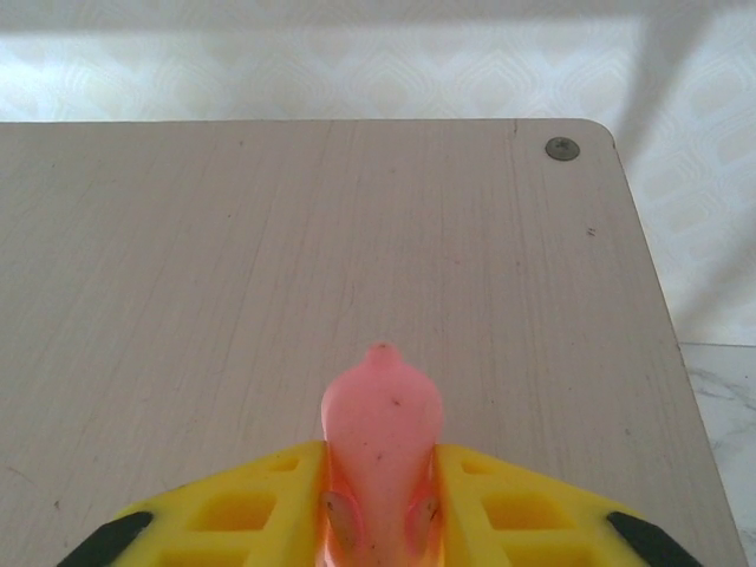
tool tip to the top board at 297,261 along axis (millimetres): 72
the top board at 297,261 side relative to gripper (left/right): left
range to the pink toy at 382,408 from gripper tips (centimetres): 1.3
